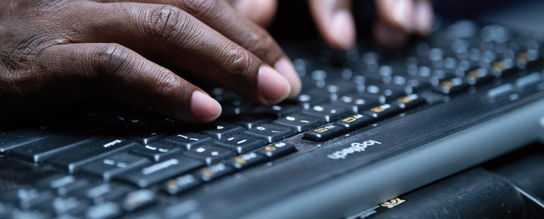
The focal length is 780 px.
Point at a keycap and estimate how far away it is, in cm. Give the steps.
Location: (90, 153)
Opposite edges: (48, 161), (139, 144)
Size in pixels = √((139 − 48)² + (161 − 144)²) = 93 px
True size ≈ 3.6 cm
Depth = focal length × true size / size in pixels = 780 × 3.6 / 93 = 30.2 cm
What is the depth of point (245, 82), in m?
0.358
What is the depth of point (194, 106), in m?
0.328
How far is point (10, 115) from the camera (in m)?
0.348
